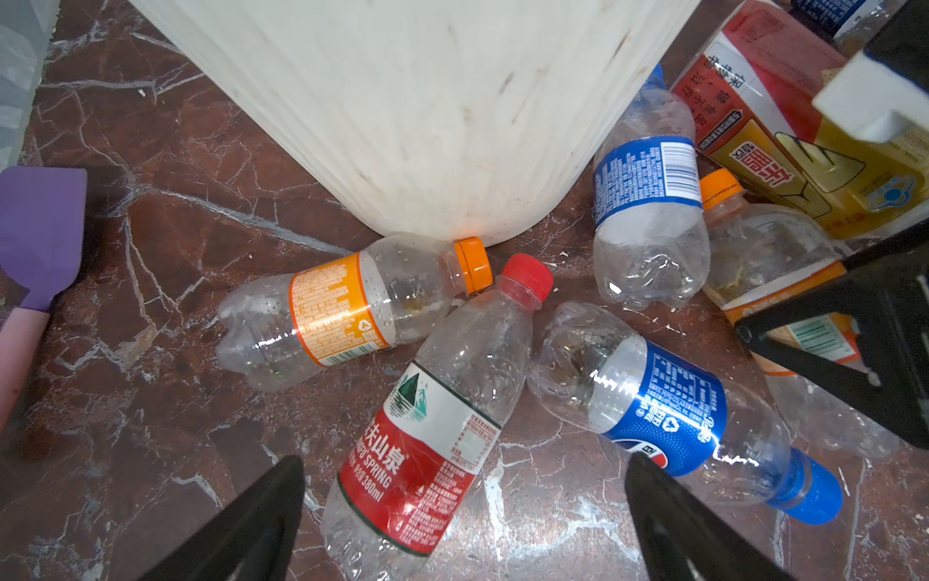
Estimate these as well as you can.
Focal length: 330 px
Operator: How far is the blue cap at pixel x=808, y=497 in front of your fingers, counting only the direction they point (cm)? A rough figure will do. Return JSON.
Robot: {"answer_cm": 4}
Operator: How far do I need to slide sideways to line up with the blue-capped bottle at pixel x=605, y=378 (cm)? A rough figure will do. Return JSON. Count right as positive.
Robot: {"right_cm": 7}
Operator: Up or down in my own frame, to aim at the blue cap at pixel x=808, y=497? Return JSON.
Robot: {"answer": "down"}
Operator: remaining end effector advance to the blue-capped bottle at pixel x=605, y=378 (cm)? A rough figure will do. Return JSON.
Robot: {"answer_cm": 7}
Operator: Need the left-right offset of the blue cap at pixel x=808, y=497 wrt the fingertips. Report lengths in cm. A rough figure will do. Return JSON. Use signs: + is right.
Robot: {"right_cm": 17}
